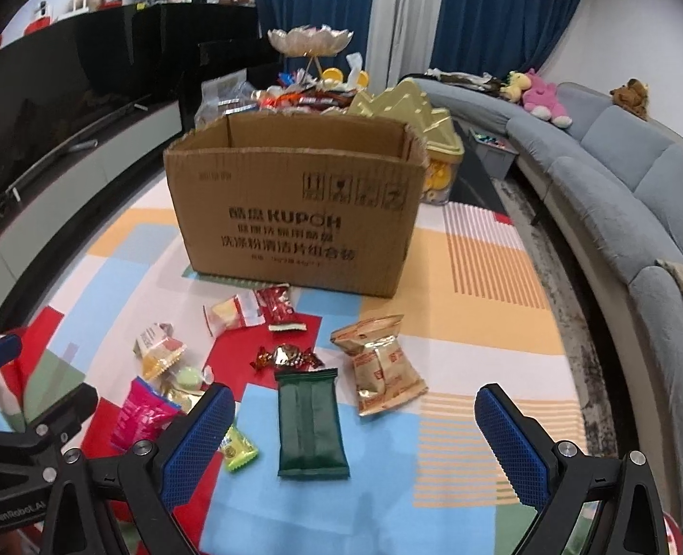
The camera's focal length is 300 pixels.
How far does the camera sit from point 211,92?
Around 51.1 cm

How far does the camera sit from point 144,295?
Around 30.0 cm

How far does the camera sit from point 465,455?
Around 19.7 cm

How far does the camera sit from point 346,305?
Around 30.5 cm

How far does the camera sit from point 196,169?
Around 22.0 cm

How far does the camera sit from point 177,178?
Around 22.8 cm

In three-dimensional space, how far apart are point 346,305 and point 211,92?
Around 56.6 cm

